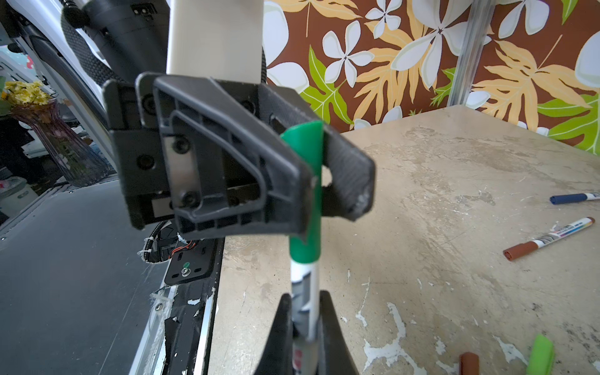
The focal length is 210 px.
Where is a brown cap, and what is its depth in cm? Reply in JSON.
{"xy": [519, 250], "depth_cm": 27.1}
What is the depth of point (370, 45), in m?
0.56
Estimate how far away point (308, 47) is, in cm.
53.8
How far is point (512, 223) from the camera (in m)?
0.31
